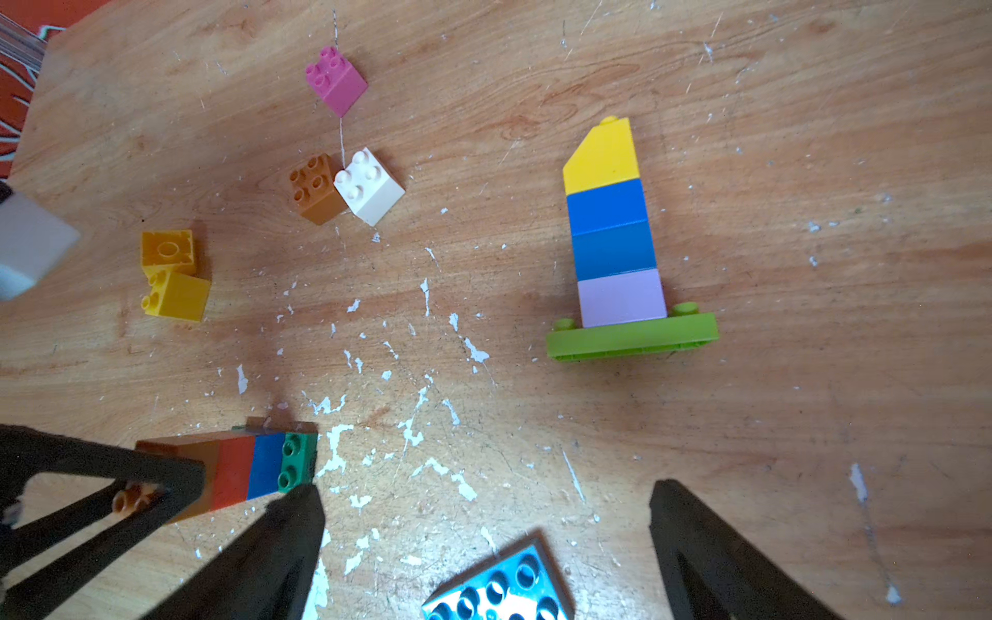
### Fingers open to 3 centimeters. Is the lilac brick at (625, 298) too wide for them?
no

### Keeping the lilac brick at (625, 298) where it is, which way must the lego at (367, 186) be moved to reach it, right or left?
right

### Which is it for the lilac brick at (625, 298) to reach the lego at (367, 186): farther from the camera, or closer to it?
farther

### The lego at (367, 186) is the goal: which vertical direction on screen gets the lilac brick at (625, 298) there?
up

